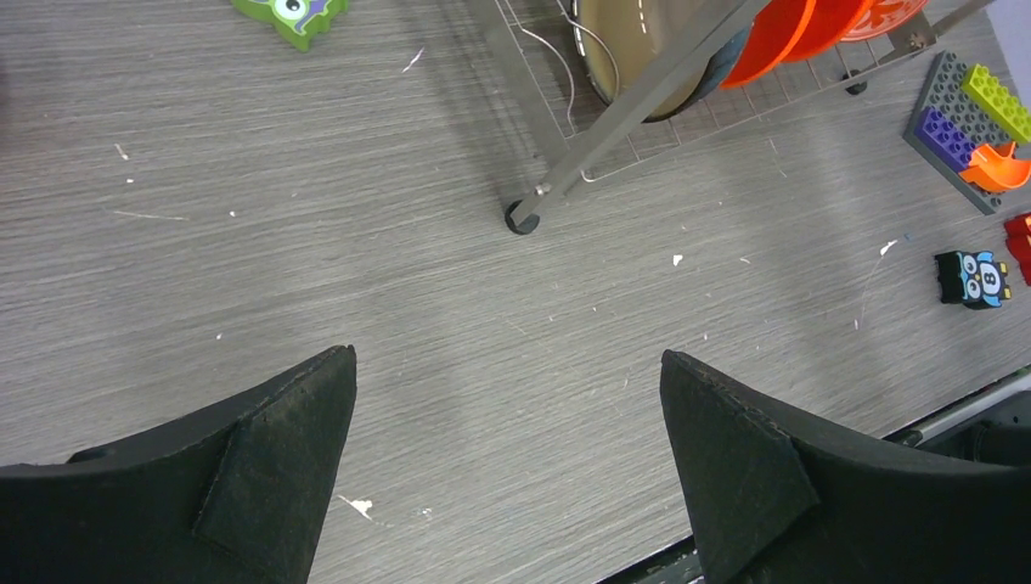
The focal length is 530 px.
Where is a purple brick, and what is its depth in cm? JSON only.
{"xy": [939, 134], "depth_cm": 50.1}
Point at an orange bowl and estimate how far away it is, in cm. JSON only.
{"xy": [824, 31], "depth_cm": 35.2}
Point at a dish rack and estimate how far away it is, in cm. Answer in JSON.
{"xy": [596, 142], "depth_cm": 26.8}
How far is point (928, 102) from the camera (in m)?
0.517
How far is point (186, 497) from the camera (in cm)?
7.2
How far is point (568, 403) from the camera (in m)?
0.356
